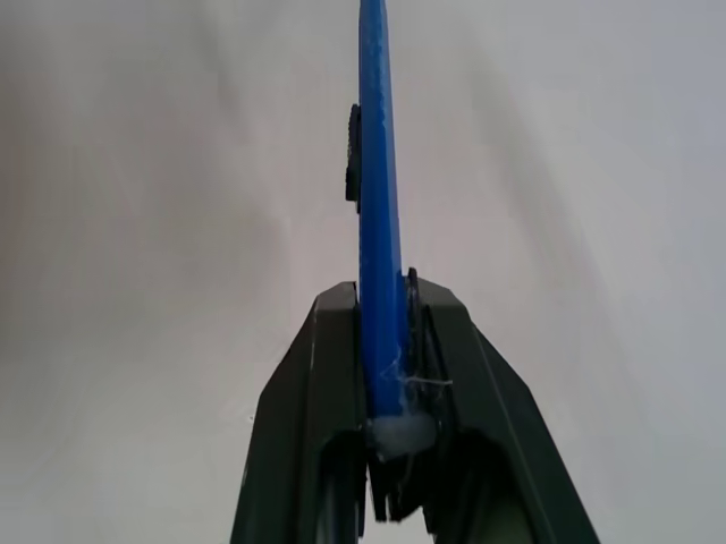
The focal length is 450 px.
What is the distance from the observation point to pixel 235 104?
6.16 inches

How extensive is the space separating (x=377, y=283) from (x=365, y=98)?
38 millimetres

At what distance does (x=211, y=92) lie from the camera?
15.6cm

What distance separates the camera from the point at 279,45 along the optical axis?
0.538 feet

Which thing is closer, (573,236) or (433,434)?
(433,434)

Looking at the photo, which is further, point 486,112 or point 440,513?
point 486,112

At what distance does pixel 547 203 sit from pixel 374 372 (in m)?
0.14

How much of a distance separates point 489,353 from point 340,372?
0.076 feet

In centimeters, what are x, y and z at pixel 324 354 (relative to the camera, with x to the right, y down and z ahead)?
(-0.5, 1.3, 6.8)

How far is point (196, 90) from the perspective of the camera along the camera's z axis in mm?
155

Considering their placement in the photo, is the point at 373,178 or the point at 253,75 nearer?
the point at 373,178

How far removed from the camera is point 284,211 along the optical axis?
0.15 metres

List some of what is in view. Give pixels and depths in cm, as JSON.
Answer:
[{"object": "blue cutter", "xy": [377, 204], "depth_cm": 7.2}]

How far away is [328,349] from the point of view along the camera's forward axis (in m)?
0.07

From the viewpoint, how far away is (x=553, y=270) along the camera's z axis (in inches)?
6.55

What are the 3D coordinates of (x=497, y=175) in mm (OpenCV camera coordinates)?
(54, -36, 170)

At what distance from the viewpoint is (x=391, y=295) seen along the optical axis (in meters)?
0.07
